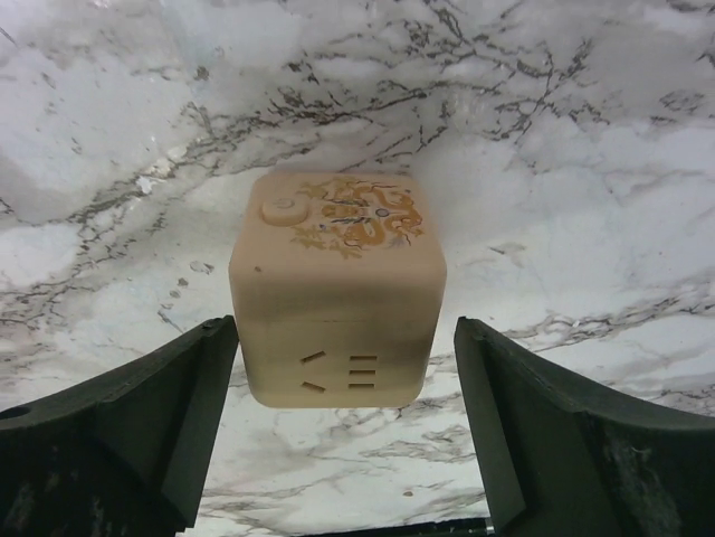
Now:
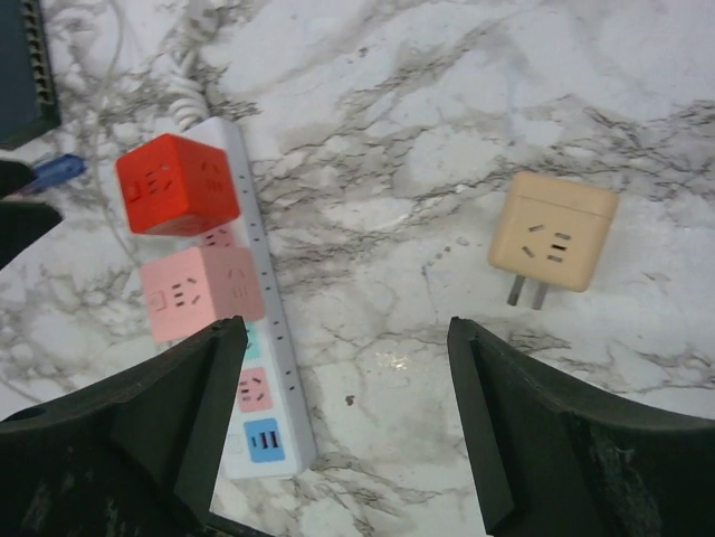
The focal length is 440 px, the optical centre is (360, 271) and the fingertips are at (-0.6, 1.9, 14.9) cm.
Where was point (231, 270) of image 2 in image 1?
out of view
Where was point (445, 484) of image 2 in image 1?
[312, 479]
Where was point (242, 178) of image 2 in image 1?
out of view
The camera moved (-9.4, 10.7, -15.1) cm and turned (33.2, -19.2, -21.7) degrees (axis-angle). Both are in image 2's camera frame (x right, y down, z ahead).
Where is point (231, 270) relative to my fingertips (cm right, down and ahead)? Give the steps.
In image 1: out of view, so can't triangulate
Depth ≈ 32.6 cm
Right of the camera = (x − centre x) × depth / focal length = (231 − 360) × 32.6 / 440 = -9.6 cm
Down from the camera = (y − centre y) × depth / focal length = (270 − 271) × 32.6 / 440 = -0.1 cm
Offset = (right, down, depth) − fingertips = (-9.6, -0.1, 32.6) − (-0.6, 1.9, 14.9) = (-9.0, -2.0, 17.7) cm
Between the fingers? no
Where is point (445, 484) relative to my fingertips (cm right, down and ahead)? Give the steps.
In image 1: (312, 479)
Lens distortion: small
With the camera's turn undone = (312, 479) rotated by (-33.2, 19.2, 21.7) degrees = (286, 934)
Parallax in y = 934 − 484 = 450 px
Pixels from centre = 934 − 271 = 663 px
Depth = (focal length × move down − pixels from centre × move ahead) / parallax = (440 × 10.7 − 663 × (-15.1)) / 450 = (4708 − (-10011.3)) / 450 = 14719.3 / 450 = 32.7 cm
Right of the camera ≈ 6.3 cm
Down from the camera ≈ 16.0 cm
Offset = (right, down, depth) − fingertips = (6.3, 16.0, 32.7) − (-0.6, 1.9, 14.9) = (6.9, 14.1, 17.8) cm
Between the fingers? no
